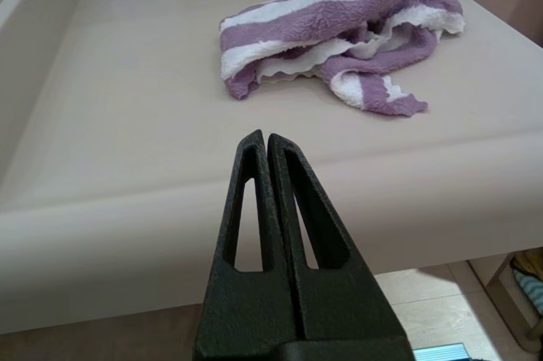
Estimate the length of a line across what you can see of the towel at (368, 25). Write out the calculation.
Actual span: about 18.3 cm
Opposite edges: (220, 25), (464, 25)
Apparent span = 464 - 220 = 244 px
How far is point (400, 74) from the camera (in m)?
0.283
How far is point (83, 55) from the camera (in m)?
0.329
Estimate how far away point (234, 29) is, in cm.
28.2
